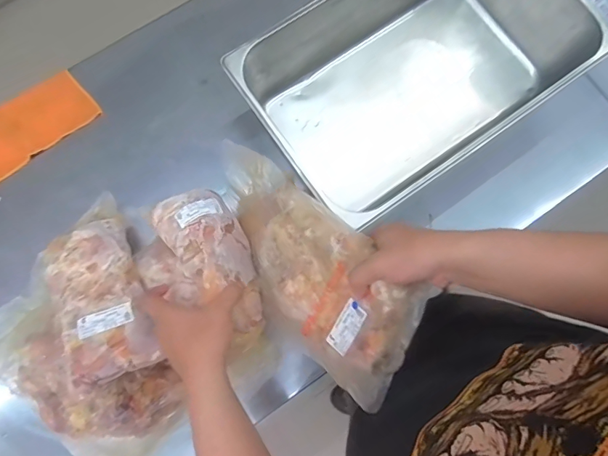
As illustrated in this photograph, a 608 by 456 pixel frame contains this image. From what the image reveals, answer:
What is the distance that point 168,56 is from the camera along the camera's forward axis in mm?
772

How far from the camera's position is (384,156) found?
0.78m

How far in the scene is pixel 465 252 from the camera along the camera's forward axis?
1.366 feet

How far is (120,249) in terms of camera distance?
64.0cm

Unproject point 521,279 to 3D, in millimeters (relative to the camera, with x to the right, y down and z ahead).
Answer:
(201, 47, 404)

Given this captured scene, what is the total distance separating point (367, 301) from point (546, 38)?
59.6cm

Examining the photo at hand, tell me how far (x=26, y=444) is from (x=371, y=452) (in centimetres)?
52.0

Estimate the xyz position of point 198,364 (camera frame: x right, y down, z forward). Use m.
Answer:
(-0.114, 0.148, 0.476)

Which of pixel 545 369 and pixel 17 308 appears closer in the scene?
pixel 545 369

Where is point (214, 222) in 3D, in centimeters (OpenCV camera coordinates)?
(-12.4, -0.8, 60.8)

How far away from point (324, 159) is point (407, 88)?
0.21 meters

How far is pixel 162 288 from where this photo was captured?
23.02 inches

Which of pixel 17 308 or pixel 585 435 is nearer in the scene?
pixel 585 435

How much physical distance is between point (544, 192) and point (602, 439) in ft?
2.07

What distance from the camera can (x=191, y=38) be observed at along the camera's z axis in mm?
792

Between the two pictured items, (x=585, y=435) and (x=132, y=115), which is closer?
(x=585, y=435)

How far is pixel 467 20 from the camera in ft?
2.76

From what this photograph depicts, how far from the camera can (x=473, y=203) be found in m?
0.81

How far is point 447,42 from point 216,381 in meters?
0.73

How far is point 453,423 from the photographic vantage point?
0.36m

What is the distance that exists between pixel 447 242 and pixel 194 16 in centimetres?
63.3

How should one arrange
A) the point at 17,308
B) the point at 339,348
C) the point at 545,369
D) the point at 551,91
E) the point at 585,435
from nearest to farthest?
the point at 585,435, the point at 545,369, the point at 339,348, the point at 551,91, the point at 17,308

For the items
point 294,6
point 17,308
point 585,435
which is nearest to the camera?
point 585,435
